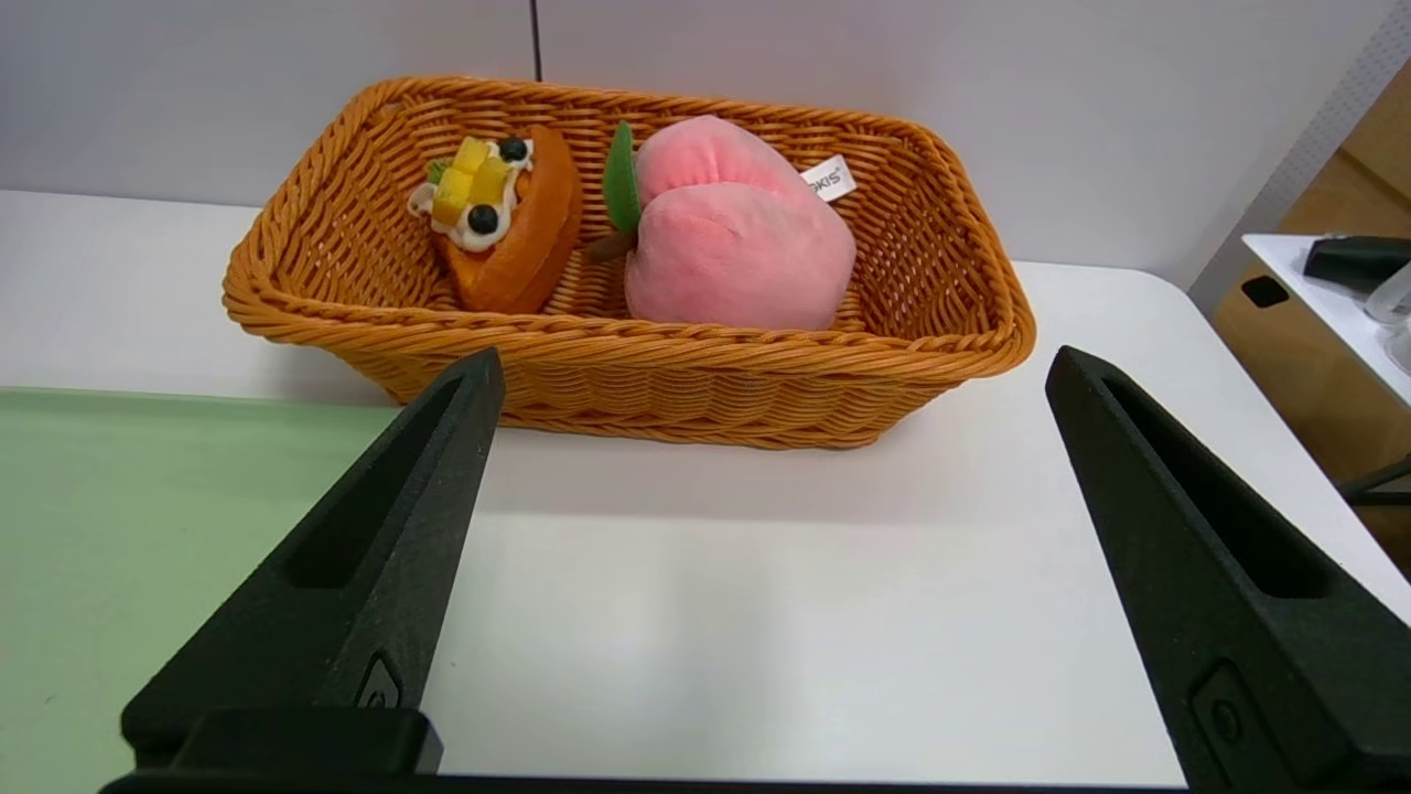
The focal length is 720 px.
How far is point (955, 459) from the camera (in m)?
0.344
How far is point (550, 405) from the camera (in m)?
0.303
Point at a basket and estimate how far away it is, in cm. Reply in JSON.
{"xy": [369, 321], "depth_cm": 23.5}
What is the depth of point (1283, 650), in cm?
7.0
